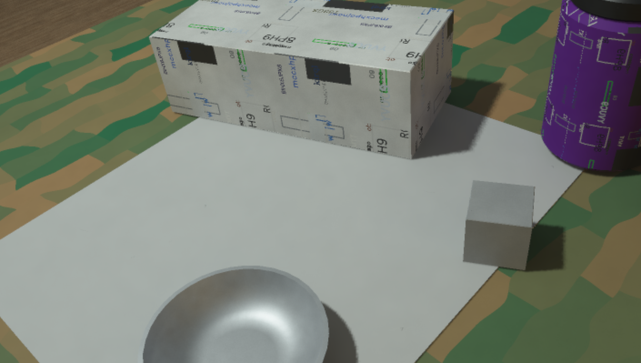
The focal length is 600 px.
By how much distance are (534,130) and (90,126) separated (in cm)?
42.5

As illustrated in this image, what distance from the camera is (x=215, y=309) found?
1.278 ft

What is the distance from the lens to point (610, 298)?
14.88 inches

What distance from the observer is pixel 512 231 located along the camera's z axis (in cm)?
38.2

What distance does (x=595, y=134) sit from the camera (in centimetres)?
44.4

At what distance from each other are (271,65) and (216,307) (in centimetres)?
21.8

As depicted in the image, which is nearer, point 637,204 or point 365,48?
point 637,204

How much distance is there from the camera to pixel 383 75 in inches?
18.30

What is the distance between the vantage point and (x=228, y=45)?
1.710 feet

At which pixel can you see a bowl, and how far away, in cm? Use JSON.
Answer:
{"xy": [234, 344], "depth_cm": 37.4}

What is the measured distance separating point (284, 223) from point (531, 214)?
0.18 m

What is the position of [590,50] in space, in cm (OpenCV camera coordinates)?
(18.2, -8.8, 41.2)

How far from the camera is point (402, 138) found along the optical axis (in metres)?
0.49

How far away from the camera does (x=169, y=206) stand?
49.1cm

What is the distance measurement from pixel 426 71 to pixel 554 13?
10.89 inches

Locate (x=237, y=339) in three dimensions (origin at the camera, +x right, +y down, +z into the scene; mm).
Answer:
(-52, 100, 376)

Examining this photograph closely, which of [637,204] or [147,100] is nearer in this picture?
[637,204]

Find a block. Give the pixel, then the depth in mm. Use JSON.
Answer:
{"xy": [498, 224], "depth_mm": 382}

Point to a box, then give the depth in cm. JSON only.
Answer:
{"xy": [310, 67], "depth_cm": 49.2}

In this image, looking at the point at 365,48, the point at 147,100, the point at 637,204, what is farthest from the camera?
the point at 147,100
